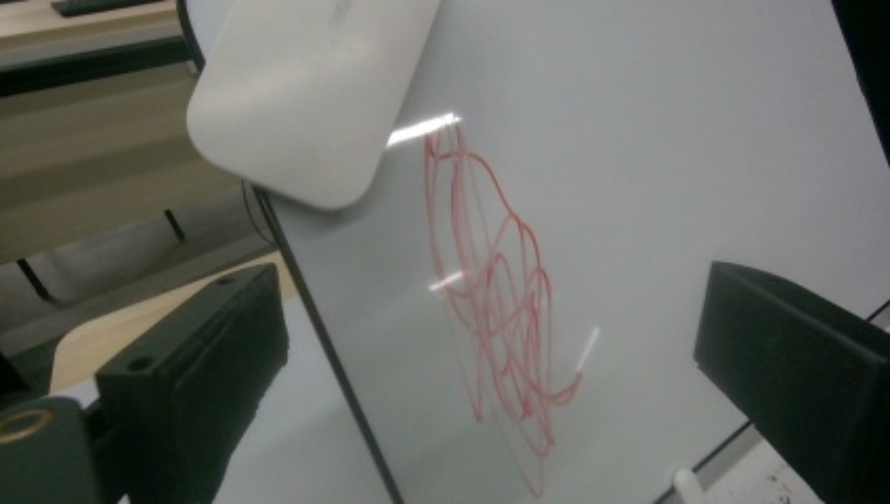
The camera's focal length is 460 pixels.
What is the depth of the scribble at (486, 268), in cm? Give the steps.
Physical span ≈ 14.7 cm
Opposite edges: (441, 129), (547, 455)
Span in pixels = √((547 - 441)² + (455 - 129)²) = 343 px
Depth = focal length × physical span / span in pixels = 460 × 14.7 / 343 = 19.7 cm
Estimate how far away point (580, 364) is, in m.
0.208
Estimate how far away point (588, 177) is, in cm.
21.2
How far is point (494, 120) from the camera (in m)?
0.195
